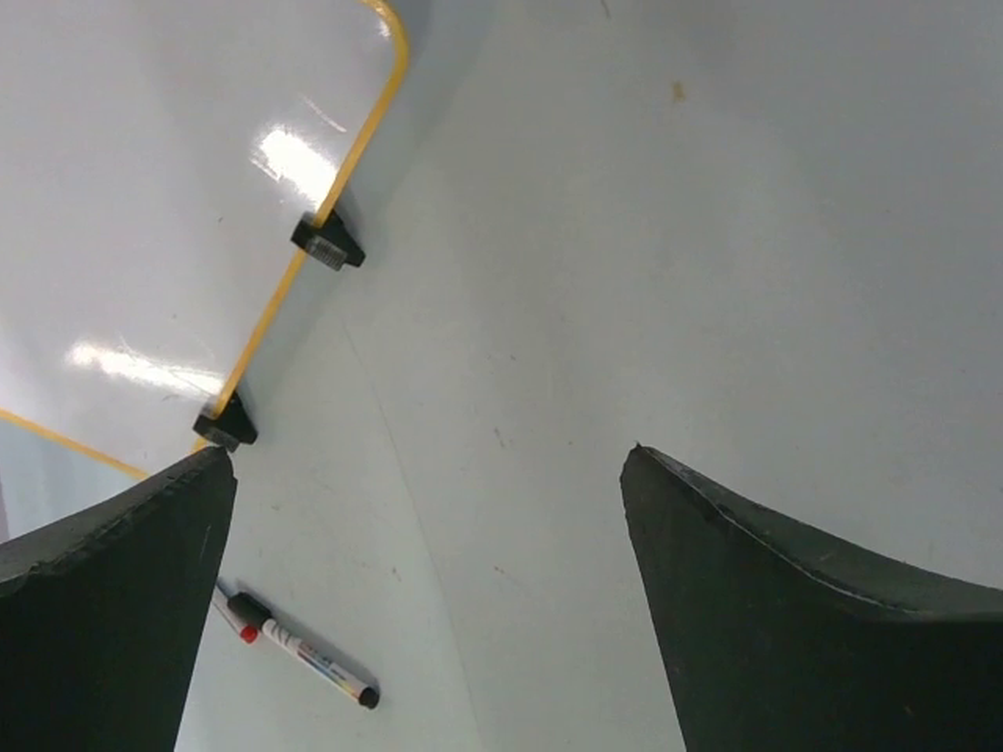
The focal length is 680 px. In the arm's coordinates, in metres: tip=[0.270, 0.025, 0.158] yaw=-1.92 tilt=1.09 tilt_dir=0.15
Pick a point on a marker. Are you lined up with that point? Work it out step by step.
Marker: pixel (243, 603)
Spot straight below the gripper: (686, 423)
Gap right in the picture: about -0.304 m
Gap up in the picture: about -0.135 m
Picture right, in the arm's axes = (cos(yaw), sin(yaw)) = (cos(-1.92), sin(-1.92)) = (-0.342, -0.940)
Picture up, in the arm's axes = (-sin(yaw), cos(yaw)) = (0.940, -0.342)
Move = gap right * picture right + gap up * picture up = -0.304 * (-0.342, -0.940) + (-0.135) * (0.940, -0.342) = (-0.023, 0.332) m
Goal = tip + move = (0.270, 0.025) + (-0.023, 0.332) = (0.247, 0.357) m
Length of the move = sqrt((-0.023)^2 + 0.332^2) = 0.333 m
Lined up (within 0.02 m)? 0.333 >= 0.02, so no
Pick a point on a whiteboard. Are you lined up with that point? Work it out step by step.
Whiteboard: pixel (54, 163)
Spot straight below the gripper: (686, 423)
Gap right in the picture: about -0.279 m
Gap up in the picture: about 0.130 m
Picture right, in the arm's axes = (cos(yaw), sin(yaw)) = (cos(-1.92), sin(-1.92)) = (-0.342, -0.940)
Picture up, in the arm's axes = (-sin(yaw), cos(yaw)) = (0.940, -0.342)
Move = gap right * picture right + gap up * picture up = -0.279 * (-0.342, -0.940) + 0.130 * (0.940, -0.342) = (0.218, 0.218) m
Goal = tip + move = (0.270, 0.025) + (0.218, 0.218) = (0.488, 0.243) m
Length of the move = sqrt(0.218^2 + 0.218^2) = 0.308 m
Lined up (within 0.02 m)? 0.308 >= 0.02, so no
